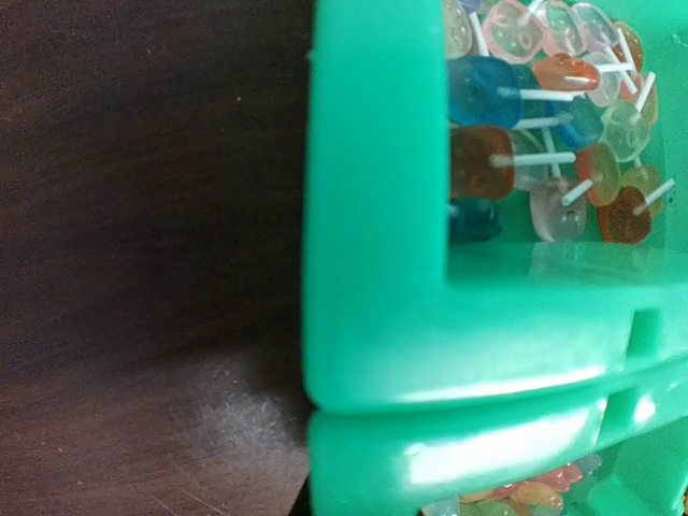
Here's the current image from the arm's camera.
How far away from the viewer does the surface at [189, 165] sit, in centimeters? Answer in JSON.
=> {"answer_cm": 12.5}
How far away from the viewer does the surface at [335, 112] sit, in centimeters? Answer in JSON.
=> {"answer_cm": 4.3}
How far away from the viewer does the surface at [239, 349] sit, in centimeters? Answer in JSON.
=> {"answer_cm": 14.1}
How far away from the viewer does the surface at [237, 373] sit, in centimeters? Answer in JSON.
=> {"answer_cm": 14.2}
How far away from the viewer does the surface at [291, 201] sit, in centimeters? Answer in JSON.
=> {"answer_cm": 14.1}
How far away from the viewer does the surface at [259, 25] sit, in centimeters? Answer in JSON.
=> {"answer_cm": 12.5}
